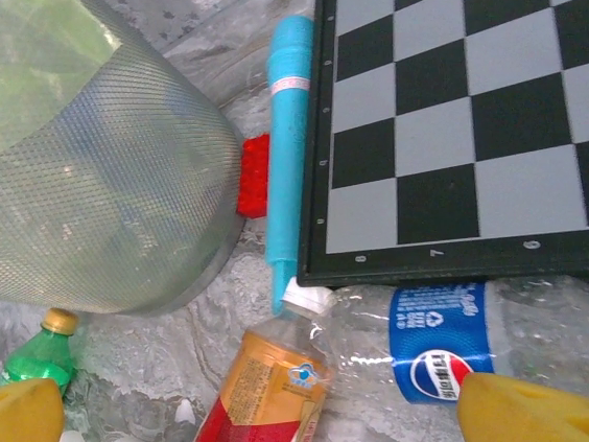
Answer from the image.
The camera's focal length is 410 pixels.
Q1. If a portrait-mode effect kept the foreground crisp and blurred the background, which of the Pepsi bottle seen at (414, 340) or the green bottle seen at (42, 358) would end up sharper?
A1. the Pepsi bottle

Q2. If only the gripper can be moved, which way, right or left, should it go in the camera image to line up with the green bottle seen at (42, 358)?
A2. left

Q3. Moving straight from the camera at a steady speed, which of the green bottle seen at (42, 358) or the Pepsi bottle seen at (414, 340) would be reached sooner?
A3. the Pepsi bottle

